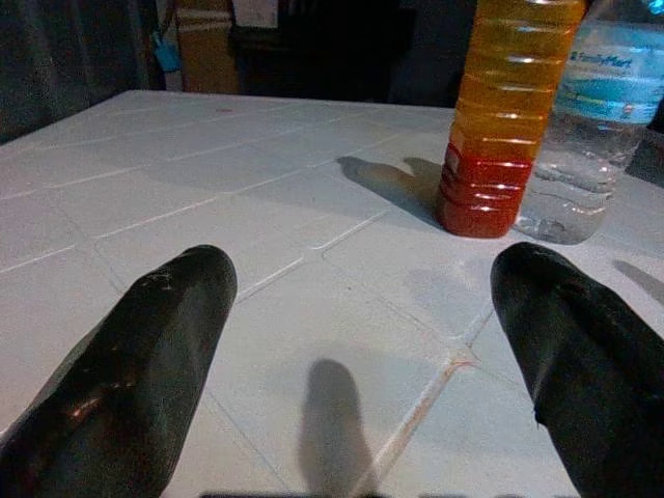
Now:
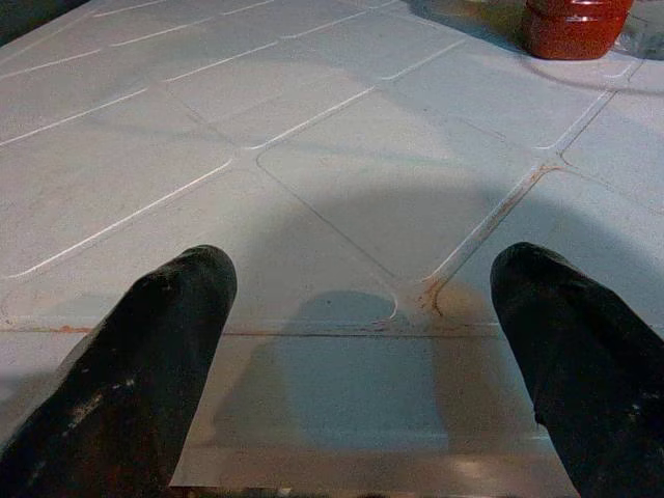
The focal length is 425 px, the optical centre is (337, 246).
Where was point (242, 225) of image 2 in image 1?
hidden
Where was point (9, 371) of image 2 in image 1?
out of view
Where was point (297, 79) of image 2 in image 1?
[232, 243]
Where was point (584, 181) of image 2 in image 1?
[488, 375]
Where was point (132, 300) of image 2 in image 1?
on the gripper
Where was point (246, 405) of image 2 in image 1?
out of view
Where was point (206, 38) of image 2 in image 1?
[150, 187]
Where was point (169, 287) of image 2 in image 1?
on the gripper
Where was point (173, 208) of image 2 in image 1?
hidden
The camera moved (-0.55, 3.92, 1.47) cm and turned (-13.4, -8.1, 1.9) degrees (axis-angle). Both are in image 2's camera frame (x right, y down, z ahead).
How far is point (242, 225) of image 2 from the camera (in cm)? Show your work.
Same point in image 1: hidden, so can't triangulate
Depth by eye: about 16.5 cm
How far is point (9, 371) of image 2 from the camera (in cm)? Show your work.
Same point in image 1: out of view, so can't triangulate
Depth by eye: about 12.1 cm
